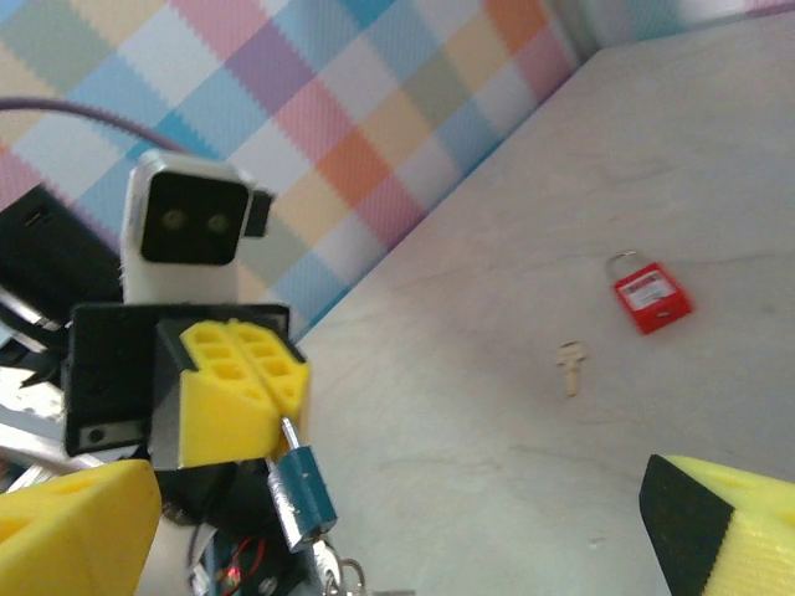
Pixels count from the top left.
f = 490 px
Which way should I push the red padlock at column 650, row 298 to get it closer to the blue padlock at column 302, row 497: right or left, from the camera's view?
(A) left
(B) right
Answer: A
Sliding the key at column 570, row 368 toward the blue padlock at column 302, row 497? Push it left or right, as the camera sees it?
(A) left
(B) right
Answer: A
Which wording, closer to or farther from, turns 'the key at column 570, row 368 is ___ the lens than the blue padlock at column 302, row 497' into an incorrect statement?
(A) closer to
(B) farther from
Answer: A
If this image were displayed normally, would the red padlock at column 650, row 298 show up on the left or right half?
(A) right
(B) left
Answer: A
